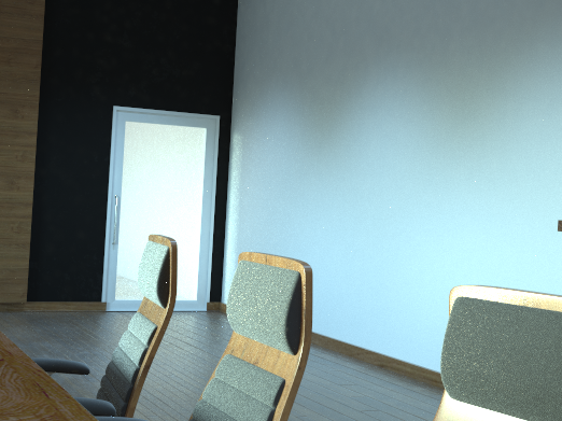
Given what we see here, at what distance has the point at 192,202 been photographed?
1051 centimetres

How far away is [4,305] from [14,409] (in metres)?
8.01

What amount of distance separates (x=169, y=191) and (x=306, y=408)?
4.95 metres

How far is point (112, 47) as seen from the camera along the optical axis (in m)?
10.1

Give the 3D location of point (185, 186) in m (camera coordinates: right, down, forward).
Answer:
(-1.04, -0.26, 10.48)

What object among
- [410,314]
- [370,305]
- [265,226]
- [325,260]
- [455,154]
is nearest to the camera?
[455,154]

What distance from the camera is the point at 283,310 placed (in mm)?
2116

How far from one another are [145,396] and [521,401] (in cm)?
467

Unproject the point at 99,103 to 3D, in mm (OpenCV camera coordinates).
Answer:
(-1901, -1119, 10018)

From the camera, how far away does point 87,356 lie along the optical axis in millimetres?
7297

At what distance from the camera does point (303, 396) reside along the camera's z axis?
621 centimetres

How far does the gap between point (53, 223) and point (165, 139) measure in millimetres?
1493

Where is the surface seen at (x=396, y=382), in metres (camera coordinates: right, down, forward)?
(0.83, 1.23, 6.86)

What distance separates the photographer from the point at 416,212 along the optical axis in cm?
717

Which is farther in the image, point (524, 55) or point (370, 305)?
point (370, 305)

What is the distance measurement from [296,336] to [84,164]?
817cm

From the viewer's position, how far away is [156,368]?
22.8 ft

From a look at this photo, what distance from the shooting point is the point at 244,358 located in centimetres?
233

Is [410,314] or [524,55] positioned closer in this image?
[524,55]

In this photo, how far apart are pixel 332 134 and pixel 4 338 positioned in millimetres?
5805

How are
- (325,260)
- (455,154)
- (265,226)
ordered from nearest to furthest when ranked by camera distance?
(455,154) < (325,260) < (265,226)

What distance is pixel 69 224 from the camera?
993cm

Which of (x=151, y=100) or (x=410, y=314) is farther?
(x=151, y=100)
